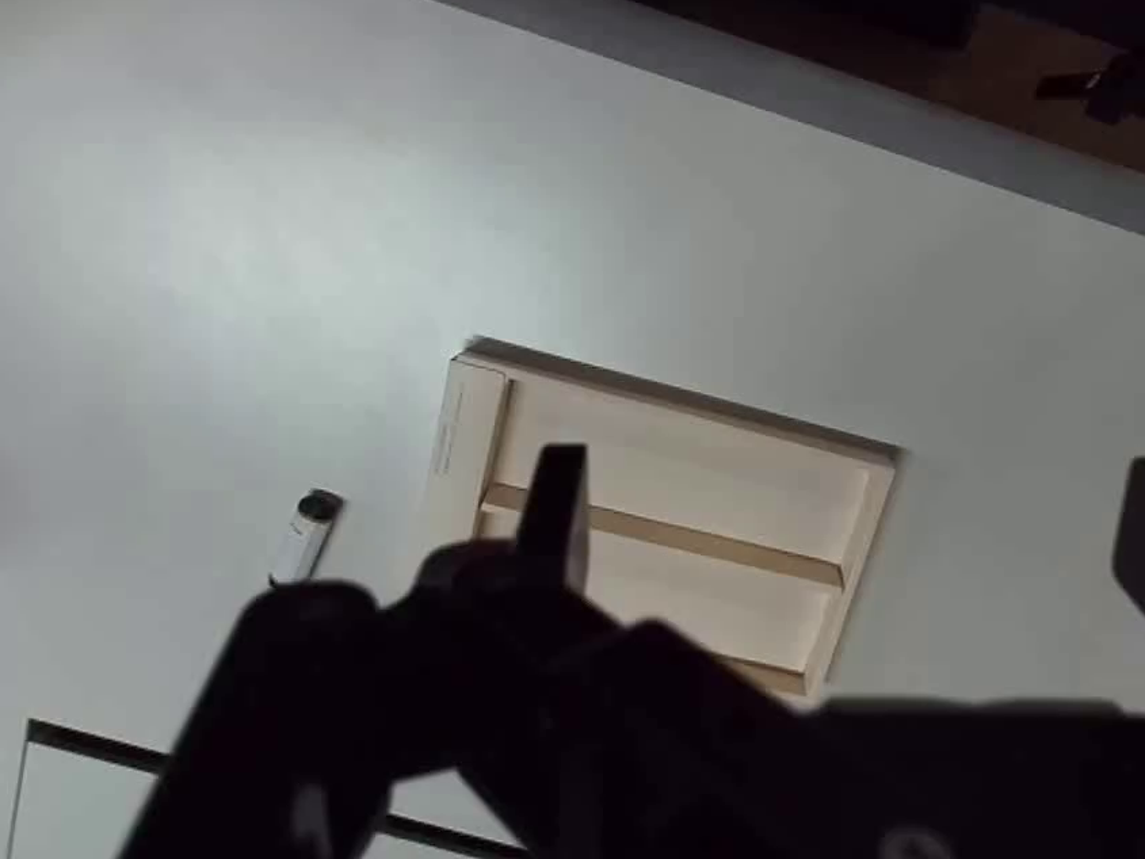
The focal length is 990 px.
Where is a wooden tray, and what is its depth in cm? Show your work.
Location: (737, 495)
Edges: (432, 461), (859, 576)
Apparent size = √((859 − 432)² + (576 − 461)²) = 442 px
Real size ≈ 29.2 cm
Depth = focal length × real size ÷ apparent size = 990 × 29.2 ÷ 442 = 65.4 cm
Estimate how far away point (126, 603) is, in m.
0.681
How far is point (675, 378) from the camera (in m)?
0.637
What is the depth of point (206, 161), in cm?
59.4
